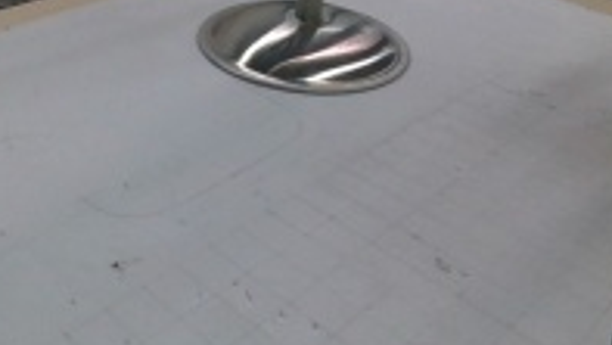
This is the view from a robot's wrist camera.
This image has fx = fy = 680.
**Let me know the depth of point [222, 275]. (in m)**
about 0.293 m

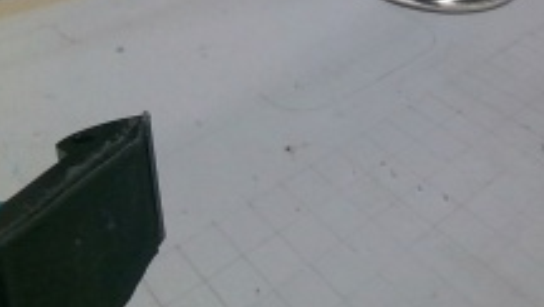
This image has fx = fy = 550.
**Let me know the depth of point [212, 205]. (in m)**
about 0.285 m

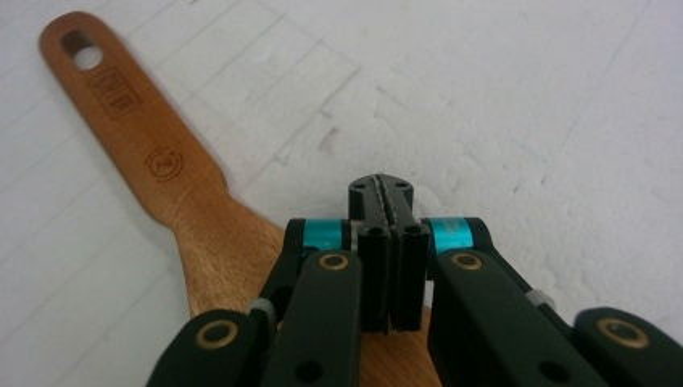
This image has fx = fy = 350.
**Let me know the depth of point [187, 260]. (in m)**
about 0.101 m

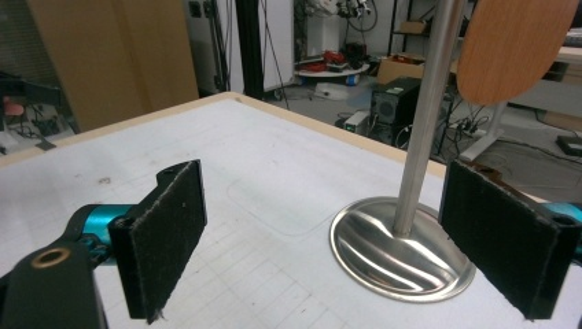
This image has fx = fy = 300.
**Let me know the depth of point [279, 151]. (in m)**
about 0.500 m

